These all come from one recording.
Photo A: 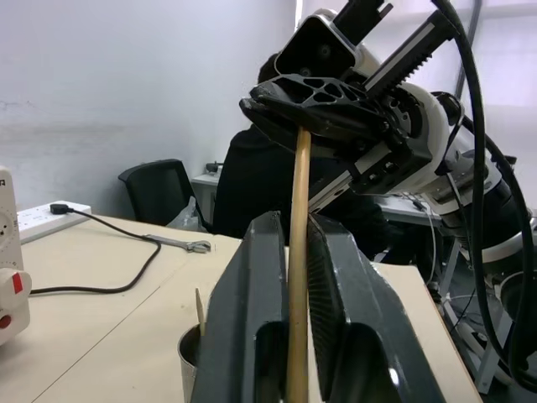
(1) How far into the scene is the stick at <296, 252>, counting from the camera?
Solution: 8.4 cm
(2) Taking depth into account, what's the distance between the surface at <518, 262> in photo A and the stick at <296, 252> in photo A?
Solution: 26.5 cm
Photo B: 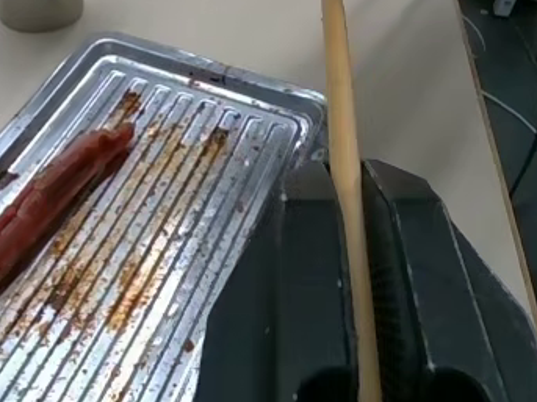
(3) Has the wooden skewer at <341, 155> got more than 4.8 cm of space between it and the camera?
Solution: yes
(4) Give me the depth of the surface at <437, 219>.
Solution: 7.4 cm
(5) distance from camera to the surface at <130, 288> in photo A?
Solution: 48.7 cm
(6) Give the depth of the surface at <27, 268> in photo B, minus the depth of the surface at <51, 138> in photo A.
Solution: -54.1 cm
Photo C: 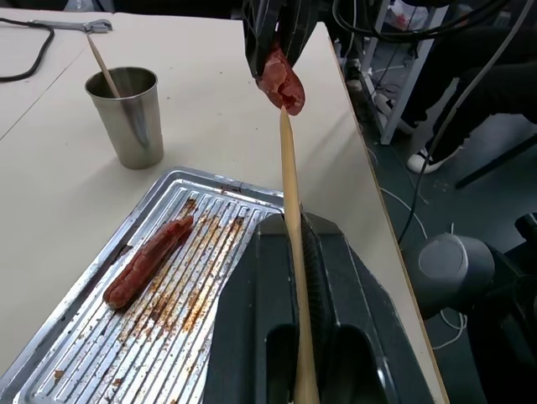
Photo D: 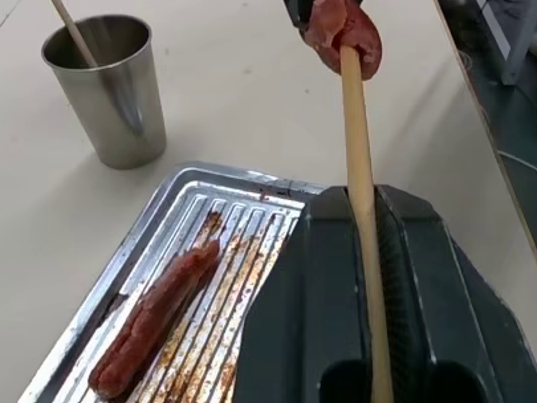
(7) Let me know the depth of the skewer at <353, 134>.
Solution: 10.6 cm
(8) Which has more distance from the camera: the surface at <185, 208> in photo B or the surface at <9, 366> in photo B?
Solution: the surface at <185, 208> in photo B
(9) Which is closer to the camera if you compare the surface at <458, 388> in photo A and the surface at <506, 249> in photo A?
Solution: the surface at <506, 249> in photo A
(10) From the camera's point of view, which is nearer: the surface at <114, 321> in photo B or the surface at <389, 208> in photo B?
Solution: the surface at <389, 208> in photo B
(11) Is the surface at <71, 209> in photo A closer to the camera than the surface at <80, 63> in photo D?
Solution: no
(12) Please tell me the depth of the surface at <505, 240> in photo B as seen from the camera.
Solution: 28.4 cm
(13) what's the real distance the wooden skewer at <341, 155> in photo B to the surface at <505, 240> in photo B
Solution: 21.3 cm
